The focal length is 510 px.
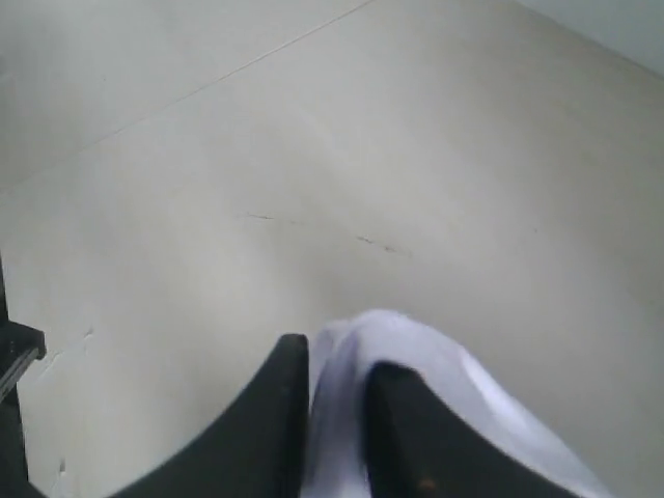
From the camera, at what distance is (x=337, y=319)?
43.5cm

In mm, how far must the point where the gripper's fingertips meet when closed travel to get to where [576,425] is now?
291

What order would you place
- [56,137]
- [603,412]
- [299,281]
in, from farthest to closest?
[56,137] > [299,281] > [603,412]

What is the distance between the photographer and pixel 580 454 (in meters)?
0.330

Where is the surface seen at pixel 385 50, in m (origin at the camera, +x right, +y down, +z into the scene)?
(0.068, -0.220, 0.633)

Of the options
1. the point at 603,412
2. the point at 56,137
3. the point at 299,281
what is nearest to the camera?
the point at 603,412

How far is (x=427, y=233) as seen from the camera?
46.4cm

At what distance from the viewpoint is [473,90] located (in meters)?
0.558

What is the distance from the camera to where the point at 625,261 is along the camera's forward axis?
1.343 feet

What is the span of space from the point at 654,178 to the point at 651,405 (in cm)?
20.4

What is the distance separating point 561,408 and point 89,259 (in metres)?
0.457

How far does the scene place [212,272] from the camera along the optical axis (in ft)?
1.618

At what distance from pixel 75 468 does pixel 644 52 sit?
2.005 ft

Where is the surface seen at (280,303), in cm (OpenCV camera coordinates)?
(-4.5, 6.7, 45.7)

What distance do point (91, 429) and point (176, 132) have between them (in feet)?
1.151

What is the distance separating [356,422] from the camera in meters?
0.116

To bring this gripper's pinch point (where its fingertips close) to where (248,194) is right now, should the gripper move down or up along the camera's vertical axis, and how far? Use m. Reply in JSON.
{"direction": "up", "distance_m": 0.070}

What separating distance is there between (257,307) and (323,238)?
0.090m

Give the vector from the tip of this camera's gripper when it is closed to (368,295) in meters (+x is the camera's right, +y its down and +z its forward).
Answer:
(0.032, 0.024, 0.321)

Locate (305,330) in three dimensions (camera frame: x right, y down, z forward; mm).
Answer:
(-21, 87, 435)

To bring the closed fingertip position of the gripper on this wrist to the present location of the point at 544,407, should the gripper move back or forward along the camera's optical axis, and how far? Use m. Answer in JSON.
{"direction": "forward", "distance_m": 0.232}

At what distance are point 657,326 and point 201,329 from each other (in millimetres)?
362

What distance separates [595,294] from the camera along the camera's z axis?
398 millimetres

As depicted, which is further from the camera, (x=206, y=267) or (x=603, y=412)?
(x=206, y=267)

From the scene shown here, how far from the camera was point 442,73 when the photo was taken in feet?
1.922

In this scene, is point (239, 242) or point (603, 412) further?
point (239, 242)
